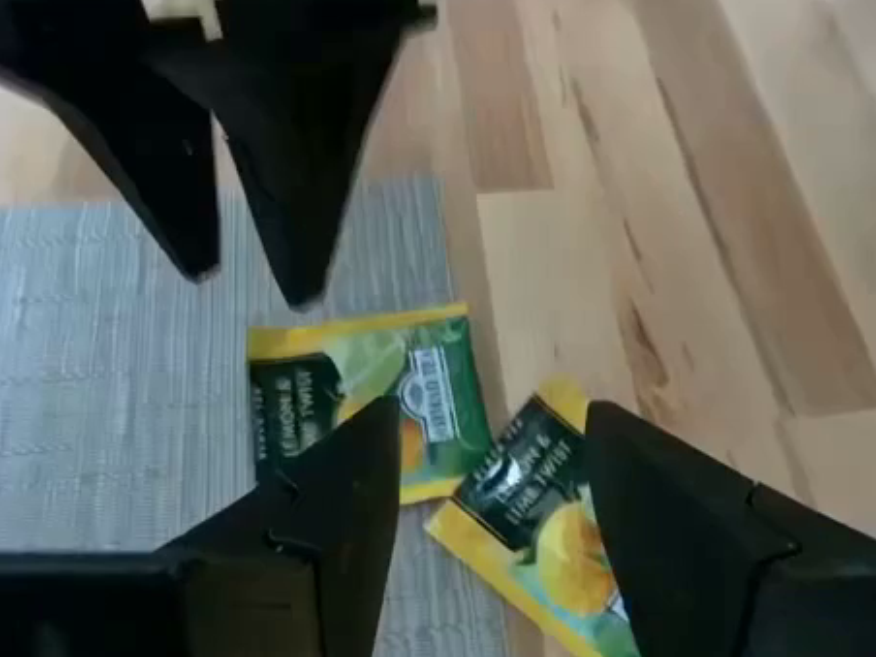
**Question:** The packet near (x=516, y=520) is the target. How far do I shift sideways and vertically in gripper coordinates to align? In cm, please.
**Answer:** 1.0 right; 6.7 down

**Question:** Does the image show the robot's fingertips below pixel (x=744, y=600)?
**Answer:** no

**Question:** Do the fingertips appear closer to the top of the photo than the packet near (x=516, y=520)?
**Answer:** yes

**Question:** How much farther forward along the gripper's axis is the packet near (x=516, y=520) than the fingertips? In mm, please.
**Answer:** 63

